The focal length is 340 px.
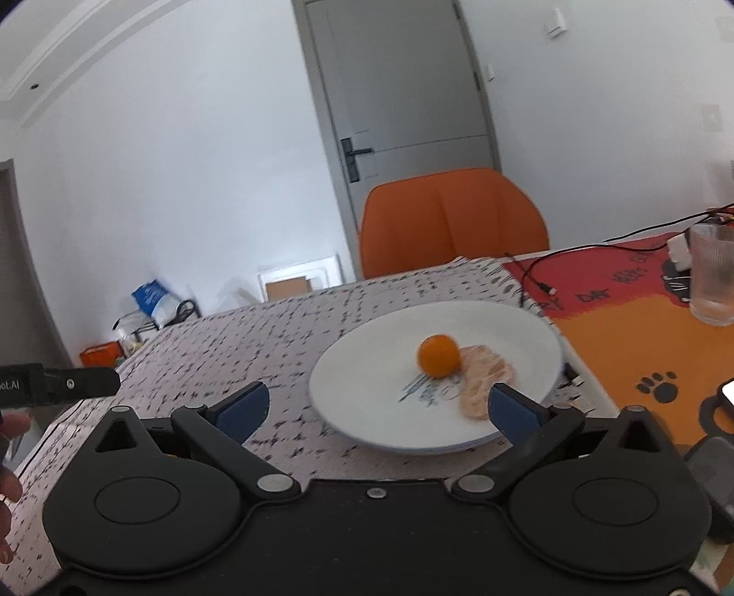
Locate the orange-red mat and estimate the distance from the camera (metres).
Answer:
[642,339], 0.267 metres

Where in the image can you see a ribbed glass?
(714, 275)

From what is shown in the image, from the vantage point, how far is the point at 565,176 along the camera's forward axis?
3.363 feet

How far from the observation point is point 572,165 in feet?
3.14

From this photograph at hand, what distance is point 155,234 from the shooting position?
1.74 meters

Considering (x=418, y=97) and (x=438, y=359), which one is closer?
(x=438, y=359)

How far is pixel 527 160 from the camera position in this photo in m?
1.29

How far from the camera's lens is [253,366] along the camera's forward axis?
383mm

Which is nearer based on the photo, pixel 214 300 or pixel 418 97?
pixel 418 97

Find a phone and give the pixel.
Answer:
[727, 394]

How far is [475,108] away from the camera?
151.6 cm

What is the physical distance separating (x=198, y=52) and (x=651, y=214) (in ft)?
7.21

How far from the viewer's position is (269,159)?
161.5 cm

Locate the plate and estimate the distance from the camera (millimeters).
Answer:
(367,375), 305 millimeters

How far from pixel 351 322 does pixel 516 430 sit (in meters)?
0.35

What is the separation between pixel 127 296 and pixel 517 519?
2502 mm

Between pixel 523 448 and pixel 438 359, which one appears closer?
pixel 523 448

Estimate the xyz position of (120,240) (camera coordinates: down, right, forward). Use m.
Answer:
(-0.406, -1.660, 1.729)

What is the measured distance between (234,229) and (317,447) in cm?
175.5

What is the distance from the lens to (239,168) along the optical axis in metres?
1.63

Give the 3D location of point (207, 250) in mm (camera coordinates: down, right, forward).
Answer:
(-304, -980, 1786)
